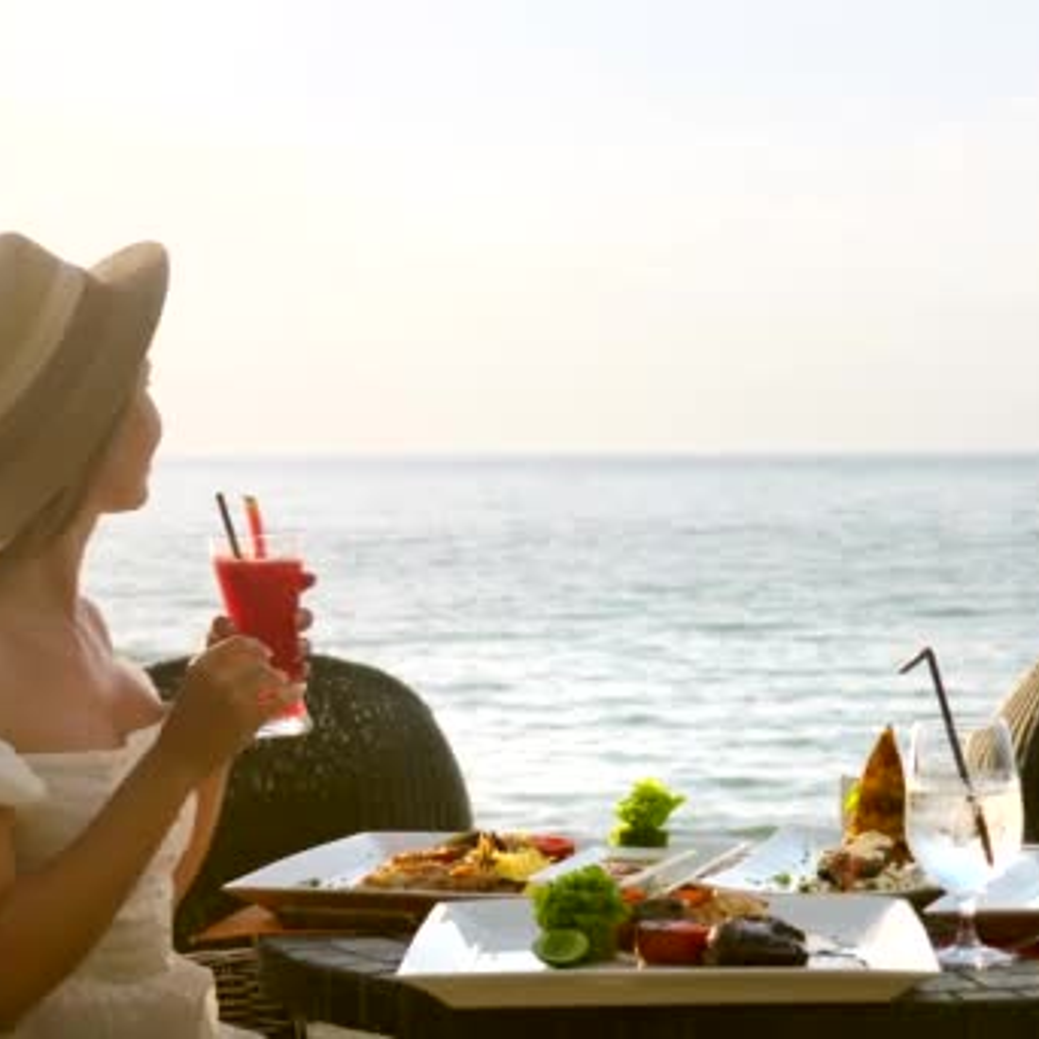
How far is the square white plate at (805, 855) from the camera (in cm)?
286.5
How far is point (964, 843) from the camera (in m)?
2.50
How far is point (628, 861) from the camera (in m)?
2.89
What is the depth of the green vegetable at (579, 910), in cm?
242.8
